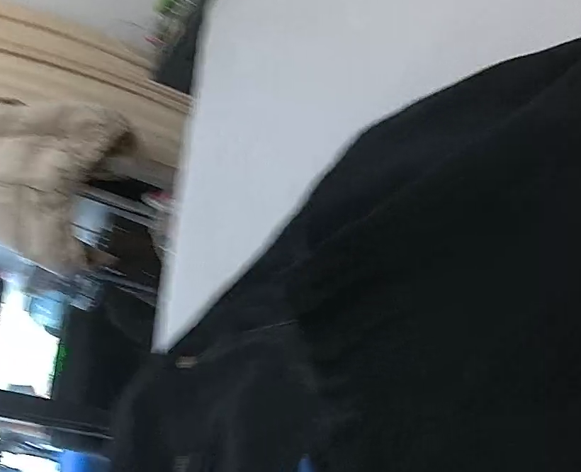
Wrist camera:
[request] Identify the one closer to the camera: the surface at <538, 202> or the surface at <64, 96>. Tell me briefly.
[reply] Looks like the surface at <538, 202>.
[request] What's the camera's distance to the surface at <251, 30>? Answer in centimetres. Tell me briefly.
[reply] The surface at <251, 30> sits about 64.2cm away.
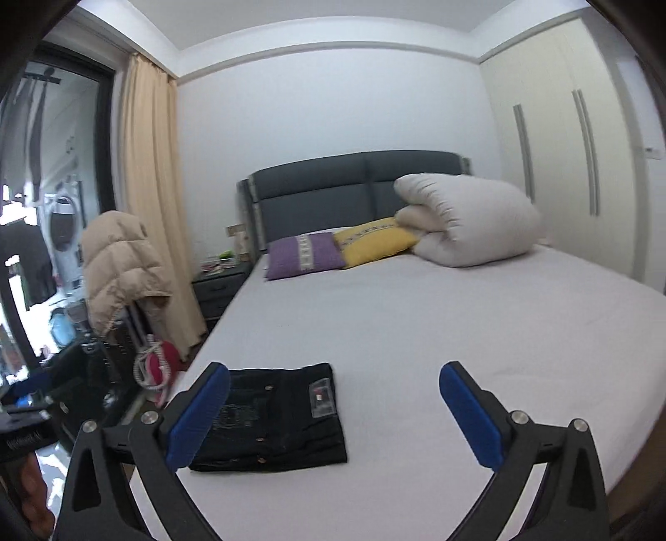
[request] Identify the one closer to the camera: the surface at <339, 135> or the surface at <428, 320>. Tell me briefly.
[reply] Looks like the surface at <428, 320>.
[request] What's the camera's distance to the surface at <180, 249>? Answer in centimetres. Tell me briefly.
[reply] The surface at <180, 249> sits about 174.0cm away.
